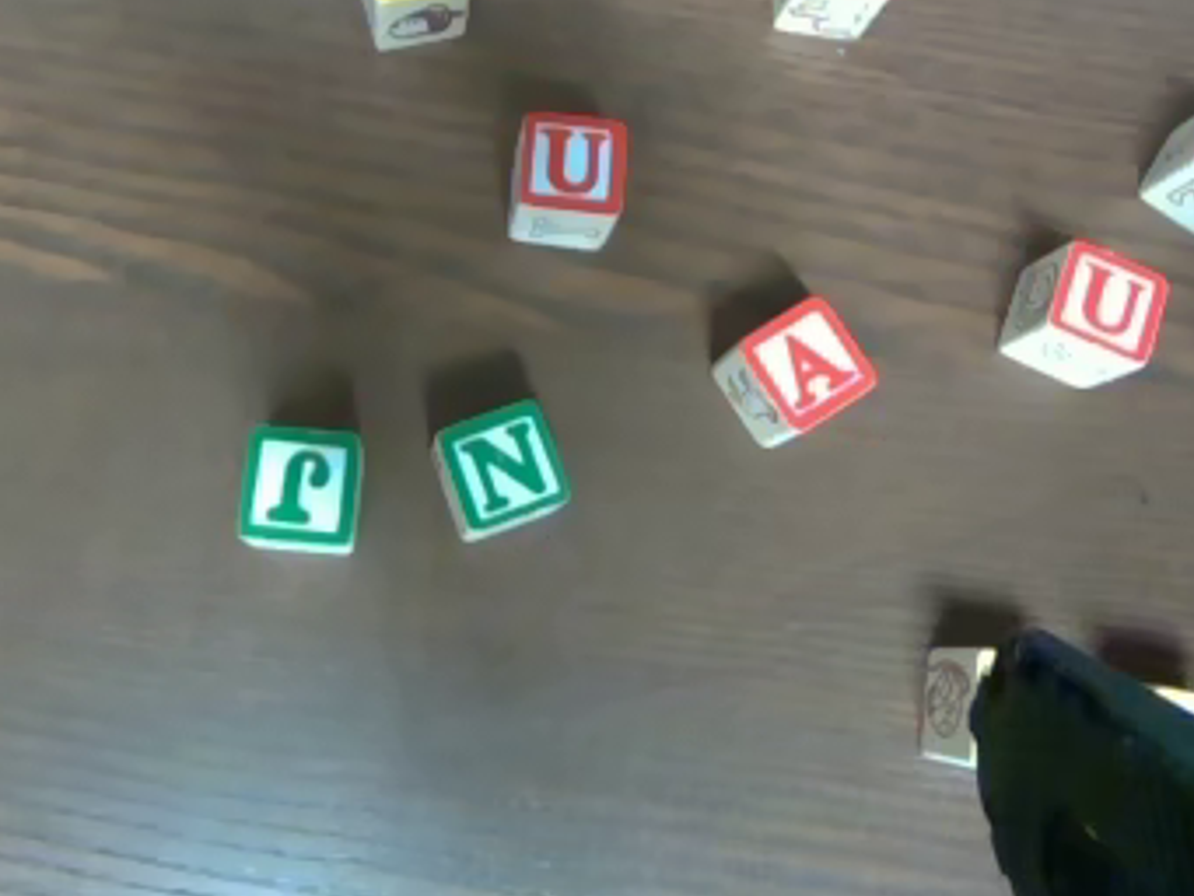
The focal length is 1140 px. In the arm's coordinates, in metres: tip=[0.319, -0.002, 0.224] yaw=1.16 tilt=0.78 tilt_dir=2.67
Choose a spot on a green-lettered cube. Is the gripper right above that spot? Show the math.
Green-lettered cube: pixel (302, 470)
Spot straight below the gripper: (385, 681)
Error right in the image ≈ -0.024 m
Error up in the image ≈ 0.054 m
Image right, in the arm's axes = (cos(yaw), sin(yaw)) = (cos(1.16), sin(1.16)) = (0.399, 0.917)
Image up, in the arm's axes = (-sin(yaw), cos(yaw)) = (-0.917, 0.399)
Move = error right × image right + error up × image up = -0.024 × (0.399, 0.917) + 0.054 × (-0.917, 0.399) = (-0.059, 0.000) m
New position = tip + move = (0.319, -0.002) + (-0.059, 0.000) = (0.260, -0.002) m
Length of the move = √((-0.059)² + 0.000²) = 0.059 m
Lined up (within 0.02 m)? 0.059 ≥ 0.02, so no
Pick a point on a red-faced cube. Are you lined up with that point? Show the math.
Red-faced cube: pixel (565, 187)
Spot straight below the gripper: (385, 681)
Error right in the image ≈ 0.048 m
Error up in the image ≈ 0.136 m
Image right, in the arm's axes = (cos(yaw), sin(yaw)) = (cos(1.16), sin(1.16)) = (0.399, 0.917)
Image up, in the arm's axes = (-sin(yaw), cos(yaw)) = (-0.917, 0.399)
Move = error right × image right + error up × image up = 0.048 × (0.399, 0.917) + 0.136 × (-0.917, 0.399) = (-0.106, 0.098) m
New position = tip + move = (0.319, -0.002) + (-0.106, 0.098) = (0.213, 0.096) m
Length of the move = √((-0.106)² + 0.098²) = 0.144 m
Lined up (within 0.02 m)? 0.144 ≥ 0.02, so no
